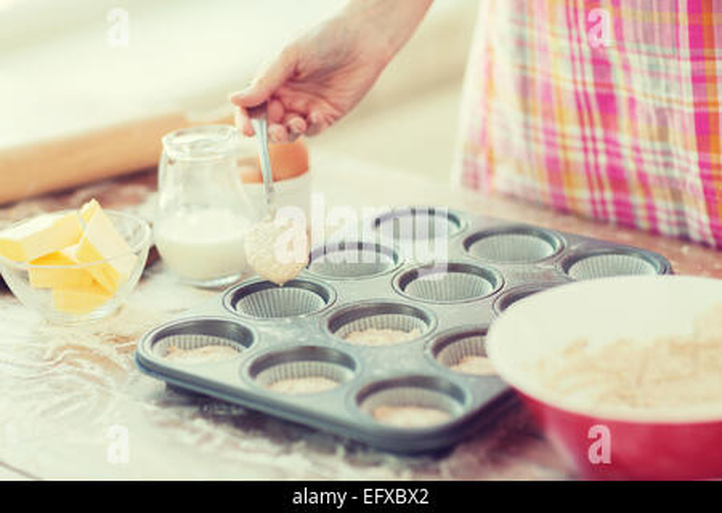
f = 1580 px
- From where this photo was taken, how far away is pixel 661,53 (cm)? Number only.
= 117
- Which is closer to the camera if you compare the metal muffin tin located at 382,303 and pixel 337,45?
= metal muffin tin located at 382,303
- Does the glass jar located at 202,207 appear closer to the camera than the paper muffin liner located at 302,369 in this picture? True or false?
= false
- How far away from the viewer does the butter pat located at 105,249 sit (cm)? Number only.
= 108
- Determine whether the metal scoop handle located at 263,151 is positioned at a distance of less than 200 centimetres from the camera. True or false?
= true
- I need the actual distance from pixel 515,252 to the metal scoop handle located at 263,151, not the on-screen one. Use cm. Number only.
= 20
